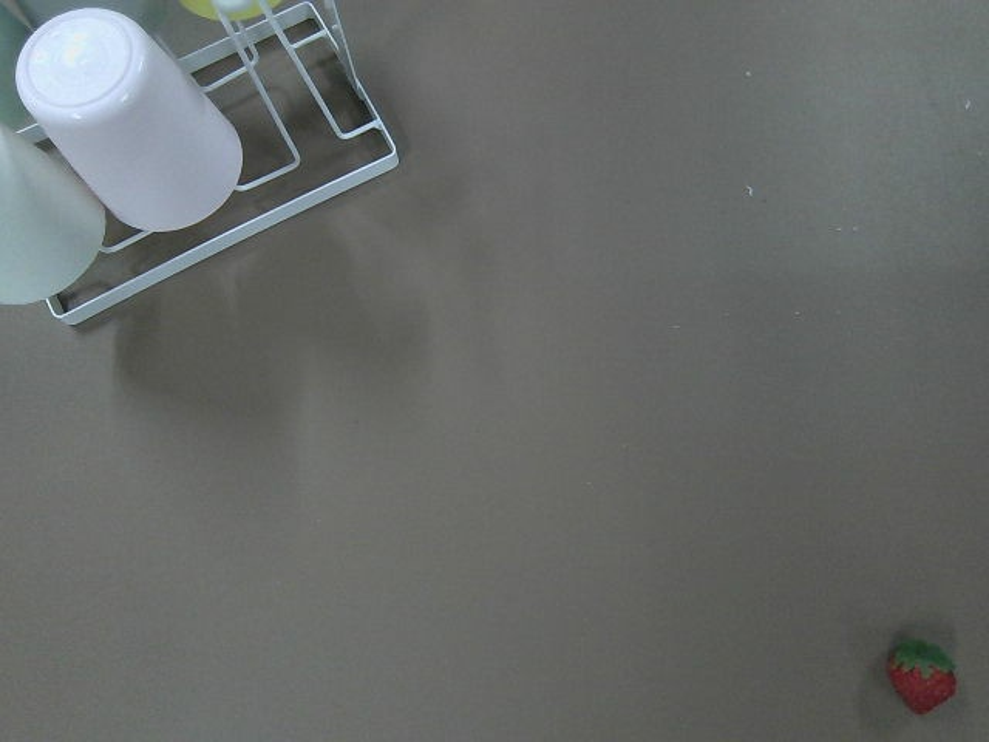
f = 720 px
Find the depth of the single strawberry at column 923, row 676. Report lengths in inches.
Roughly 14.4 in.

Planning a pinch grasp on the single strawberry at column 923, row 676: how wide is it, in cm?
Roughly 3.3 cm.

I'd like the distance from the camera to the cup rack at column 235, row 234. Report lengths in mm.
Roughly 437 mm.

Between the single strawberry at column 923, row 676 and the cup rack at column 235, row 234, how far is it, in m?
Roughly 0.453 m.

